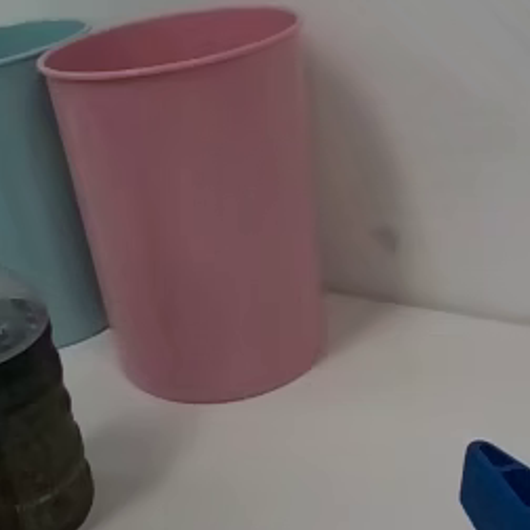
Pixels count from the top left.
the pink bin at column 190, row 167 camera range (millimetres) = 463
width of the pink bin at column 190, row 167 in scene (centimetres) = 14.3
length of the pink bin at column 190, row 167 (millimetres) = 264
